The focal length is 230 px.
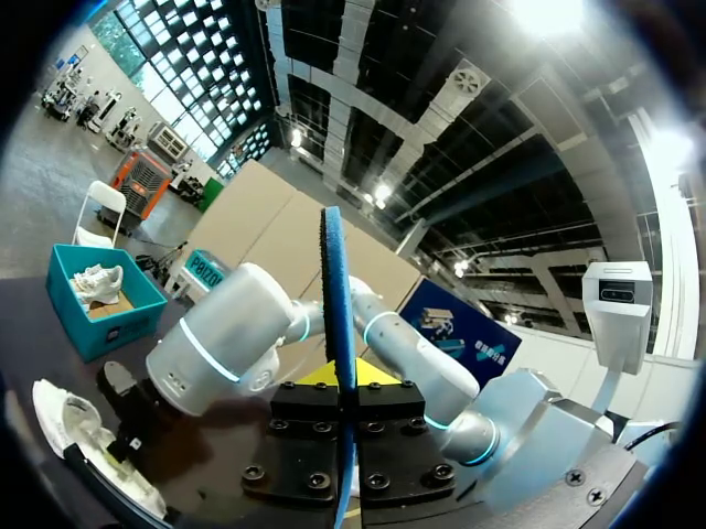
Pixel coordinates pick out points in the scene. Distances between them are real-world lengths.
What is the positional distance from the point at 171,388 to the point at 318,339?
6.710 ft

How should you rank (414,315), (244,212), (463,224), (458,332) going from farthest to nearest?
(463,224)
(244,212)
(414,315)
(458,332)

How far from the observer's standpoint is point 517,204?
177.33 inches

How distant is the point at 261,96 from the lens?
625.4cm

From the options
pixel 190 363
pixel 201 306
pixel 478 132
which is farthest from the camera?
pixel 478 132

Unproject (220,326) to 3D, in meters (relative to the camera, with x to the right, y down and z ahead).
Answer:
(-0.132, 0.057, 0.204)

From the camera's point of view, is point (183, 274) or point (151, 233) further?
point (151, 233)

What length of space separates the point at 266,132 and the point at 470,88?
7650 mm

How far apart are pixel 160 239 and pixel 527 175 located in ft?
23.104

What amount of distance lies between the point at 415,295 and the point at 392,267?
1.224ft

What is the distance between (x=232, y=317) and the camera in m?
0.212

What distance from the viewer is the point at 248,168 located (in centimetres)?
229.7

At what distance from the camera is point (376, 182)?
7.351 meters

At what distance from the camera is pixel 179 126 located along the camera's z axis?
4.618m

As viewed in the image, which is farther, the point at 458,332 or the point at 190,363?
the point at 458,332

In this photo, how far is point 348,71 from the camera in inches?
144.60

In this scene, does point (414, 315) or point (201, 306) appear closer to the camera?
point (201, 306)

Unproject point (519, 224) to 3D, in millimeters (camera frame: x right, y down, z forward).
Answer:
(4511, -1231, 5004)

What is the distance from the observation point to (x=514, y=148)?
344.1 centimetres

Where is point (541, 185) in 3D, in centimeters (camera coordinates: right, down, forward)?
(411.6, -182.9, 355.4)

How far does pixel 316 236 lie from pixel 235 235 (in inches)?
33.97

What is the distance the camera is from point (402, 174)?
6.131 metres

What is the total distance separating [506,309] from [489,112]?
289.02 inches
